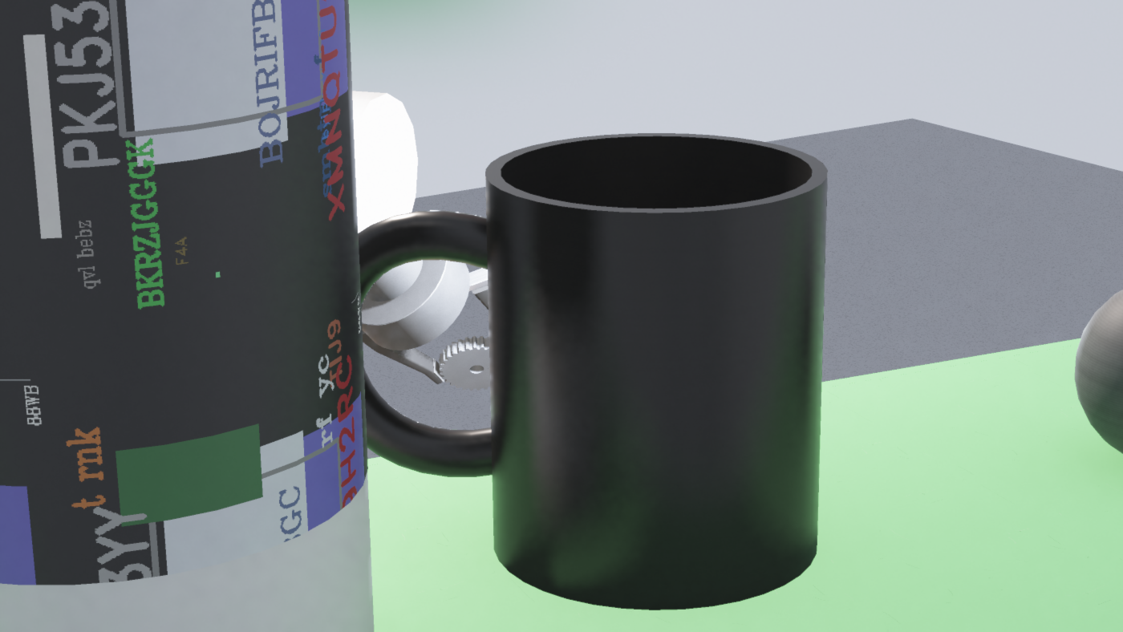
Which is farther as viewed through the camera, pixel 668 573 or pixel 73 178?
pixel 668 573

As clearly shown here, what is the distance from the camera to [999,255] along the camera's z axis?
550.1cm

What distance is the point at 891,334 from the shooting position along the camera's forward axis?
4.869 metres

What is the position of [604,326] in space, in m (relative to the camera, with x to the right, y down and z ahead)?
(0.008, 0.002, 0.384)

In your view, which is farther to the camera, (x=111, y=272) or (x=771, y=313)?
(x=771, y=313)

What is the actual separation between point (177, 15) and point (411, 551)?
6.28 inches

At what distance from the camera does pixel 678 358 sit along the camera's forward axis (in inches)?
15.10

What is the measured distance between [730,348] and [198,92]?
124mm

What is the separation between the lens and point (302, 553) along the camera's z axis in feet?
1.101

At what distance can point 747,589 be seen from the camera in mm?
402

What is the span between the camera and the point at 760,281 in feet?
1.262

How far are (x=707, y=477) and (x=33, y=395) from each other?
5.36 inches

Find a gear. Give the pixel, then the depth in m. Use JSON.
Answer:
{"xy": [467, 363], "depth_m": 1.511}

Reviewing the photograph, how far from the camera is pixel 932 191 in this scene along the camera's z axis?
617.4cm

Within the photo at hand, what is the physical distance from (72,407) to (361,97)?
100.2cm

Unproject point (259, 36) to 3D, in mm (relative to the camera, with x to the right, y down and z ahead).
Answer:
(-45, -41, 308)

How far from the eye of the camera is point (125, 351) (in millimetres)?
308

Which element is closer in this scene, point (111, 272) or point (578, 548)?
point (111, 272)
